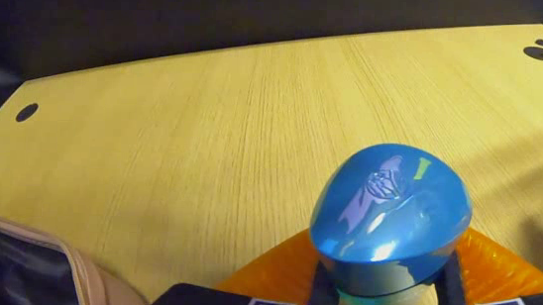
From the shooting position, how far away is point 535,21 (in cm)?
41.3

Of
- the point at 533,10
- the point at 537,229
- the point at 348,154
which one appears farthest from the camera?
the point at 533,10

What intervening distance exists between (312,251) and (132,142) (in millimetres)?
279

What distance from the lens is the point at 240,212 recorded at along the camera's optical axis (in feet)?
0.824

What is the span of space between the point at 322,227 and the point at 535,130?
0.297 meters

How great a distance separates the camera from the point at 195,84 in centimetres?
40.8

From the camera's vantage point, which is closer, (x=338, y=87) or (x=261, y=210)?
(x=261, y=210)

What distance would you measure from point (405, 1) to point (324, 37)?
0.465ft

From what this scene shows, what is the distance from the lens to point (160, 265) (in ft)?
0.730

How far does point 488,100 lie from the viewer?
29.5cm

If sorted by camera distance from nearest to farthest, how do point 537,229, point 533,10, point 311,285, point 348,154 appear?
1. point 311,285
2. point 537,229
3. point 348,154
4. point 533,10

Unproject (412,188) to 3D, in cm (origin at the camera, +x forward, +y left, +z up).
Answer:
(8.6, -3.9, -1.3)

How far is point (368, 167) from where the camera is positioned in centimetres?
9.4

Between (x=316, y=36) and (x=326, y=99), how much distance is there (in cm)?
17.5

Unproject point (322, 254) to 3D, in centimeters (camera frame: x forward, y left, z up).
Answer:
(8.9, -1.2, -3.4)

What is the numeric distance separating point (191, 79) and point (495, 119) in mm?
379

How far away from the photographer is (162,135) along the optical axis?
33.9 centimetres

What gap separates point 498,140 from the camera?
249 millimetres

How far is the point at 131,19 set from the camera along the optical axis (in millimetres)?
423

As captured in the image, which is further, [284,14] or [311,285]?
[284,14]

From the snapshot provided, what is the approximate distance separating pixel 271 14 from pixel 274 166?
27.4cm

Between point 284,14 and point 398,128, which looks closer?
point 398,128

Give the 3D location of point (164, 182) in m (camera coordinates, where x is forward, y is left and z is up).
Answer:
(0.286, 0.101, -0.035)
